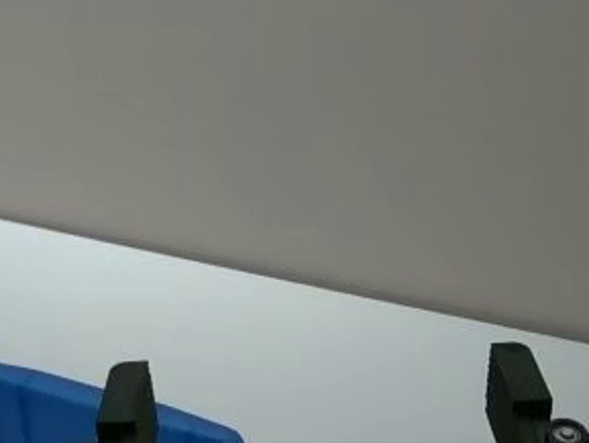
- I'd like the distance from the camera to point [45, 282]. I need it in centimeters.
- 63.8 cm
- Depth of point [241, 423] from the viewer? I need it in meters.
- 0.502 m
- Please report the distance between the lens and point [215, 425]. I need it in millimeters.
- 391 mm
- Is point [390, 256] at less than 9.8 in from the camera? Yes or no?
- No
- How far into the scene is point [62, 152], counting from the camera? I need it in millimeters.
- 684 mm
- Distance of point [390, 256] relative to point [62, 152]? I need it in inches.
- 11.5 in
